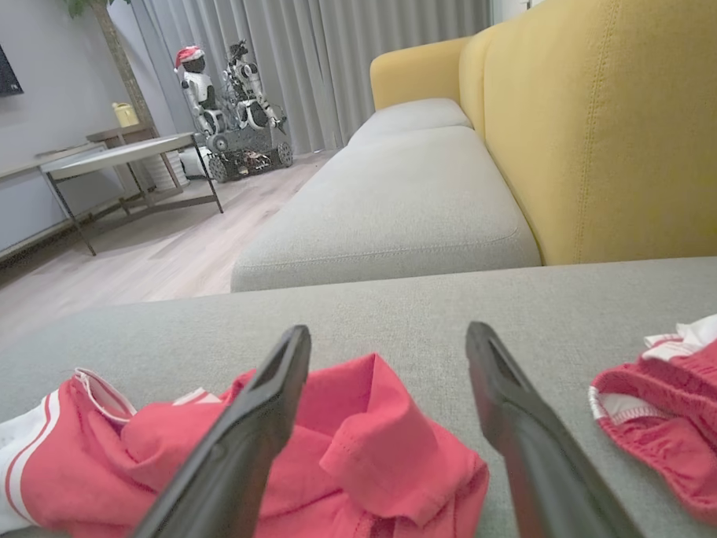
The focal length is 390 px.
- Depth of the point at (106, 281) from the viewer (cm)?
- Approx. 177.6 cm
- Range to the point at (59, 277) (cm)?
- Approx. 198.0 cm
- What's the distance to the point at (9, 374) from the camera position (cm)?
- Approx. 45.6 cm
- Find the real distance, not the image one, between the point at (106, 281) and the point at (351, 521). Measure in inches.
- Approx. 77.3 in
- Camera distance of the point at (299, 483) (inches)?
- Approx. 7.3 in
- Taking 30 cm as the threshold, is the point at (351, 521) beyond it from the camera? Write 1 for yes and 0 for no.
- 0
